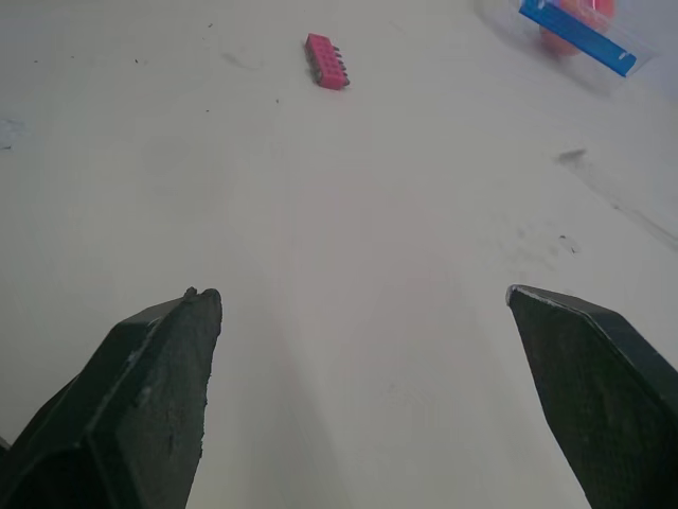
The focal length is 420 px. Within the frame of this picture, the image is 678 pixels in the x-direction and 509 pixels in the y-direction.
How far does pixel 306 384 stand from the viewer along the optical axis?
0.494ft

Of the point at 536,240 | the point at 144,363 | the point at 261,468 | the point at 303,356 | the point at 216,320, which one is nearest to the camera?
the point at 144,363

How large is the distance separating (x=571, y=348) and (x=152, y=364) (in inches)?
2.81

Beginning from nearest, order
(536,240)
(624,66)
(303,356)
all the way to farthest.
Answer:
(303,356) < (536,240) < (624,66)

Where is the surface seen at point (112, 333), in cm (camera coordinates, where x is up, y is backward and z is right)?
(-1.3, -6.9, -3.8)

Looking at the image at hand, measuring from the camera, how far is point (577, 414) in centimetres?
7.2

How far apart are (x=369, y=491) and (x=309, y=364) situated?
0.153 ft

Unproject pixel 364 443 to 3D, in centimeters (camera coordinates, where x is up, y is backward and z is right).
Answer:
(-6.5, -14.6, 0.9)

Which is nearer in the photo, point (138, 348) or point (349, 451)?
point (138, 348)

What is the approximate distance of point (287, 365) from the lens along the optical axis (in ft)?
0.496

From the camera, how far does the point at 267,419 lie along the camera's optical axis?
0.137 m

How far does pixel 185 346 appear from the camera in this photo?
2.96 inches

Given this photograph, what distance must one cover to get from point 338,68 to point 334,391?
21.1 centimetres

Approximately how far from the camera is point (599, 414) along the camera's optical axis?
67 millimetres

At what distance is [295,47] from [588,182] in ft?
0.829

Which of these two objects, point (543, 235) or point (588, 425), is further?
point (543, 235)

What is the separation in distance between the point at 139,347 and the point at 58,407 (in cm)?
1.3

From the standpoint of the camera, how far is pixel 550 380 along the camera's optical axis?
0.082 m

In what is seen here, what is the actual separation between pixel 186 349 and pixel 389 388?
4.04 inches

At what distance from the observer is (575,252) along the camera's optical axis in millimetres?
273

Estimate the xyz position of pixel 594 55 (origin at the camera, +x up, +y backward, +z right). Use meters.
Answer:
(0.233, -0.475, 0.295)

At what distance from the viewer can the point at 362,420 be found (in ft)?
0.495

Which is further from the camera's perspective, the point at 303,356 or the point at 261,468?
the point at 303,356
